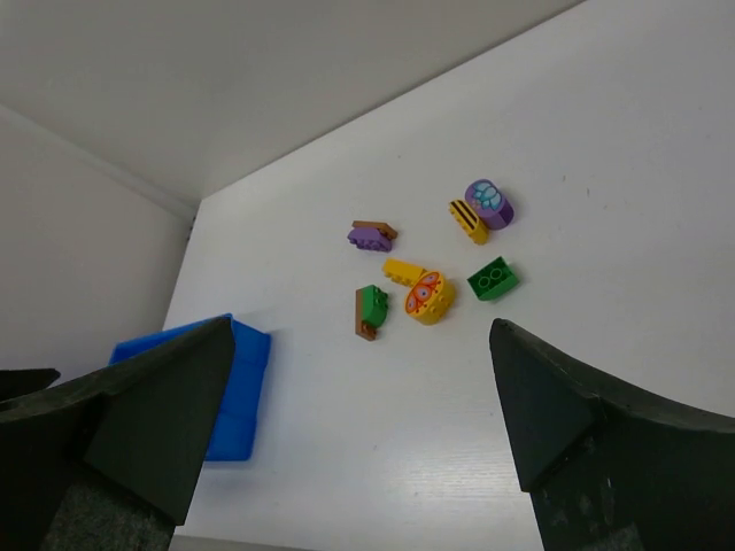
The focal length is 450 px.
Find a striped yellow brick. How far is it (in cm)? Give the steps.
Location: (466, 220)
Edge pixels: (453, 201), (486, 242)
Size in pixels = √((486 − 453)² + (242 − 201)²) = 53 px
Real size ≈ 6.7 cm
Depth = focal length × real size / size in pixels = 450 × 6.7 / 53 = 56.9 cm
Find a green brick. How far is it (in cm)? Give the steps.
Location: (494, 279)
Edge pixels: (476, 293), (511, 268)
Size in pixels = √((511 − 476)² + (293 − 268)²) = 43 px
Real size ≈ 4.9 cm
Depth = focal length × real size / size in pixels = 450 × 4.9 / 43 = 51.3 cm
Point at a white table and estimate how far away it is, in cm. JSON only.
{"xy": [597, 172], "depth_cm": 50.7}
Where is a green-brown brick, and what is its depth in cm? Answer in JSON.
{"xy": [370, 310], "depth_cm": 57.5}
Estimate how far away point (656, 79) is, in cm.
51.5
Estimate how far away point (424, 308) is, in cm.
52.7
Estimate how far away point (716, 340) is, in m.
0.376
